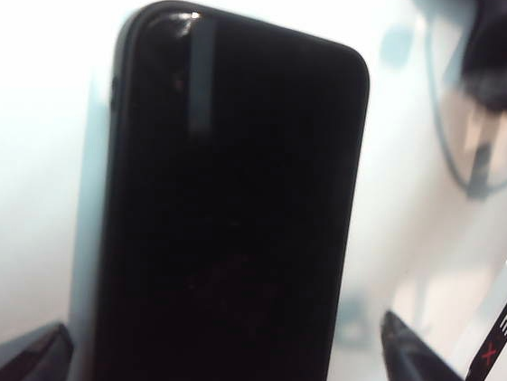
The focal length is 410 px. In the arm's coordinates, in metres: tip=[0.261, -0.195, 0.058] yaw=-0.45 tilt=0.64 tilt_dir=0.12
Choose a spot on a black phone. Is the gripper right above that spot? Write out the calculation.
Black phone: at (239, 112)
Where the gripper would land: (183, 287)
Offset right in the picture: about 0.016 m
Offset up in the picture: about 0.050 m
Picture right, in the arm's axes = (cos(yaw), sin(yaw)) = (cos(-0.45), sin(-0.45)) = (0.900, -0.435)
Picture up, in the arm's axes = (-sin(yaw), cos(yaw)) = (0.435, 0.900)
Move = offset right * picture right + offset up * picture up = 0.016 * (0.900, -0.435) + 0.050 * (0.435, 0.900) = (0.036, 0.038) m
Goal = tip + move = (0.261, -0.195) + (0.036, 0.038) = (0.297, -0.157) m
Distance to move = sqrt(0.036^2 + 0.038^2) = 0.052 m
Lined up (within 0.02 m)? 0.052 >= 0.02, so no
